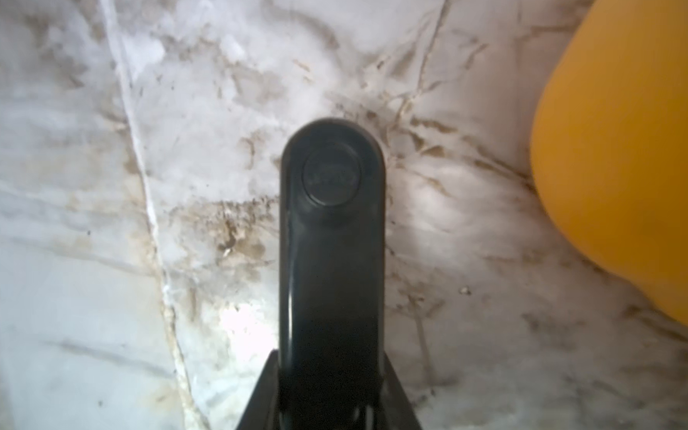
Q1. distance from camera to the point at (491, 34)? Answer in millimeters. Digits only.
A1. 99

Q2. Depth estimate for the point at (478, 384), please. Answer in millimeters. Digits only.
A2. 100

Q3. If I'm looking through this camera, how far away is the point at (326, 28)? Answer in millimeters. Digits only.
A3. 101

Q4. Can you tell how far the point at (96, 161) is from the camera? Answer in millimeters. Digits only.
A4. 103

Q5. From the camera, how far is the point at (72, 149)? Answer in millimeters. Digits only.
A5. 103

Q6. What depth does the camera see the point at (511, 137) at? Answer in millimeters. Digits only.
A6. 99

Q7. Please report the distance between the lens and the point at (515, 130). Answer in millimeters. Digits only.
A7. 99

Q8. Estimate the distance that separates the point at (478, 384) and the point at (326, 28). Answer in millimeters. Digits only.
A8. 139

